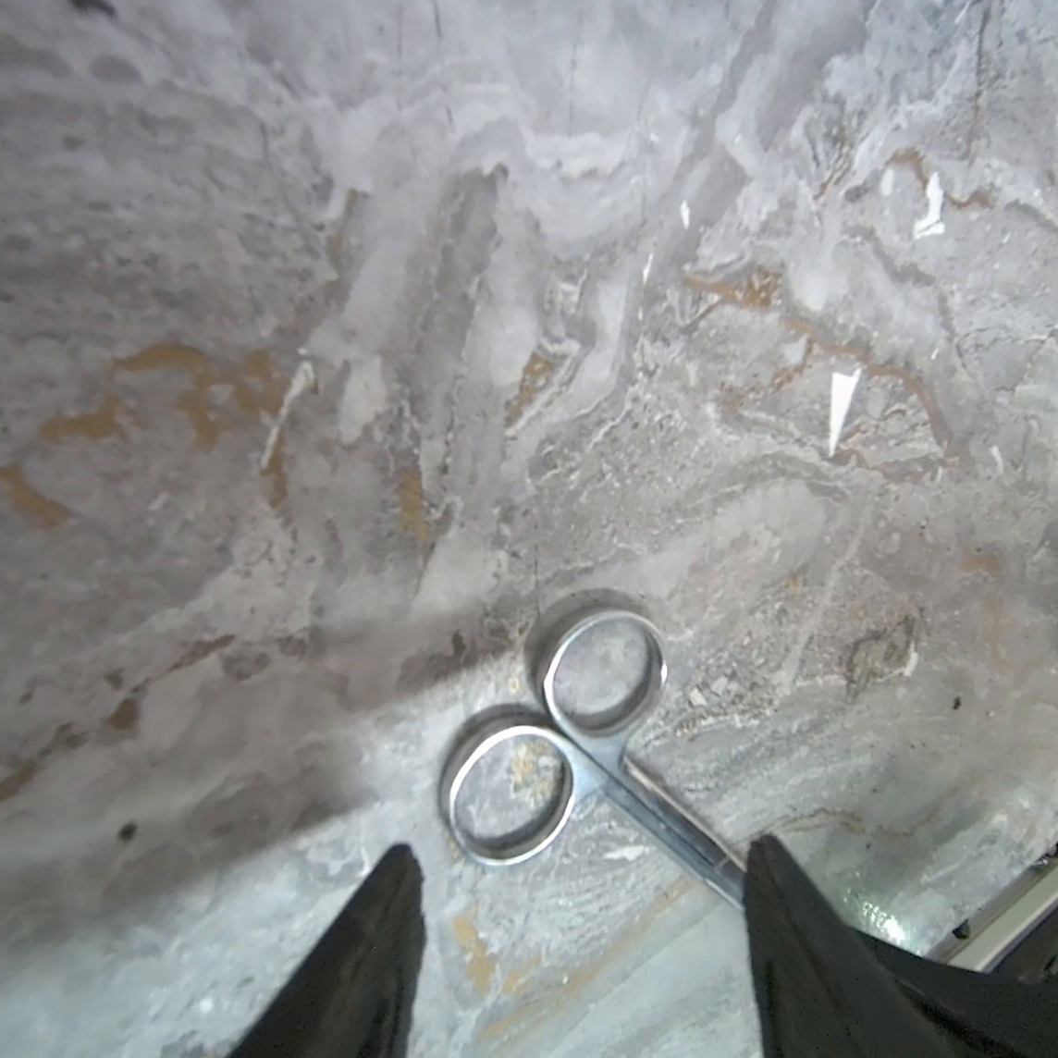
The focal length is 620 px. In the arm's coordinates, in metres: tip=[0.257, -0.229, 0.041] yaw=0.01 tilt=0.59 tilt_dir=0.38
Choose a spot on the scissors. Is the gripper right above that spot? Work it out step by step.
Scissors: at (596, 770)
Going straight down, the gripper lands at: (489, 765)
Error right in the picture ≈ 0.025 m
Error up in the picture ≈ -0.010 m
Picture right, in the arm's axes = (cos(yaw), sin(yaw)) = (cos(0.01), sin(0.01)) = (1.000, 0.010)
Picture up, in the arm's axes = (-sin(yaw), cos(yaw)) = (-0.010, 1.000)
Move = error right · picture right + error up · picture up = 0.025 · (1.000, 0.010) + (-0.010) · (-0.010, 1.000) = (0.025, -0.010) m
Goal = tip + move = (0.257, -0.229) + (0.025, -0.010) = (0.282, -0.239) m
Length of the move = √(0.025² + (-0.010)²) = 0.027 m
Lined up (within 0.02 m)? 0.027 ≥ 0.02, so no
